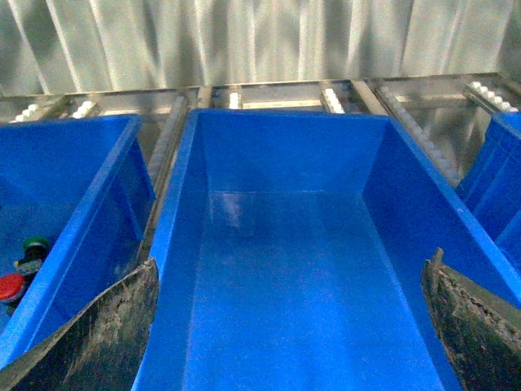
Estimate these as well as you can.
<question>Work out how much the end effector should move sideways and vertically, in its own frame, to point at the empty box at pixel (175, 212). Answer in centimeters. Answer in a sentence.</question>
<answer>The alignment correction needed for the empty box at pixel (175, 212) in the tool frame is 10.9 cm left and 13.4 cm down.</answer>
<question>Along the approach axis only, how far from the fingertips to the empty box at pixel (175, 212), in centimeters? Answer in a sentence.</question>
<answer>The along-axis distance from the fingertips to the empty box at pixel (175, 212) works out to 24.7 cm.</answer>
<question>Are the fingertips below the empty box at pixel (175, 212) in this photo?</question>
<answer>Yes.</answer>
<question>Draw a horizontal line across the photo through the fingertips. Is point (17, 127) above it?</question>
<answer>Yes.</answer>
